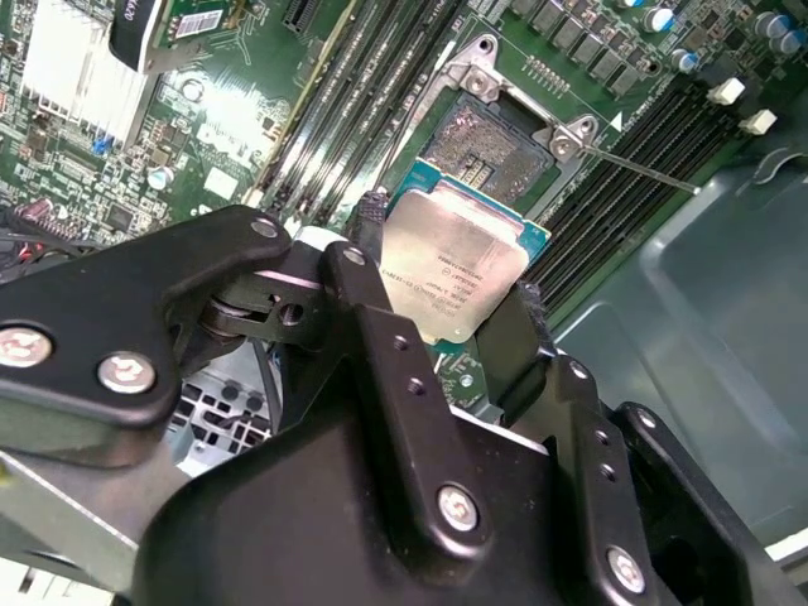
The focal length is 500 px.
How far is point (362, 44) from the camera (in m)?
0.20
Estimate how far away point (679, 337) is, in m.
0.20
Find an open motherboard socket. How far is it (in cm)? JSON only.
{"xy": [486, 142], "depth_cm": 21.9}
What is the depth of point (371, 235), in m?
0.13
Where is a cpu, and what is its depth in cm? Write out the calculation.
Position in the image: (455, 264)
Opposite edges: (380, 220), (504, 295)
Size in the image = √((504 - 380)² + (295 - 220)²) = 145 px
Physical size ≈ 4.3 cm
Depth = focal length · physical size / size in the image = 500 · 4.3 / 145 = 14.8 cm
